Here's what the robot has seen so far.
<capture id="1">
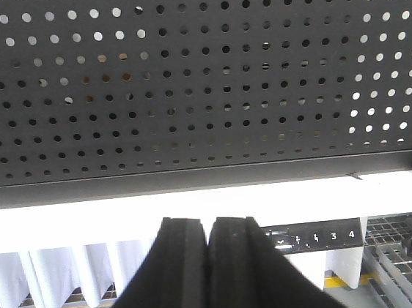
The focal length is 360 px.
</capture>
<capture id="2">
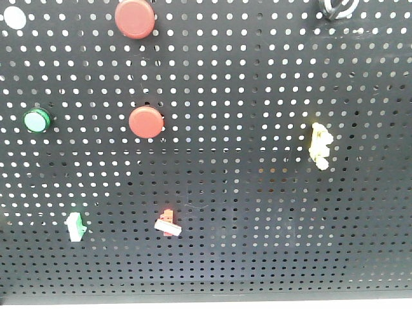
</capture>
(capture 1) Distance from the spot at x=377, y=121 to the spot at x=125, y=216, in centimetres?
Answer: Measured in 3D, the distance from the spot at x=125, y=216 to the spot at x=377, y=121 is 24.3 centimetres.
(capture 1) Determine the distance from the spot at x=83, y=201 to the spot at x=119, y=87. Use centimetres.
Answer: A straight line from the spot at x=83, y=201 to the spot at x=119, y=87 would be 11.7 centimetres long.
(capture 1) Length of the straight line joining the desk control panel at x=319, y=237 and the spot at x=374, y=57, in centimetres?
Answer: Straight-line distance, the desk control panel at x=319, y=237 to the spot at x=374, y=57: 16.5 centimetres.
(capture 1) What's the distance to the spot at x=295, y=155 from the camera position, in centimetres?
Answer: Seen from the camera, the spot at x=295, y=155 lies at a depth of 33.8 centimetres.
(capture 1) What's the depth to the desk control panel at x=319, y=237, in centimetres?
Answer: Relative to the camera, the desk control panel at x=319, y=237 sits at a depth of 33.6 centimetres.
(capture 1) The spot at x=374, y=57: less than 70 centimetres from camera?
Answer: yes
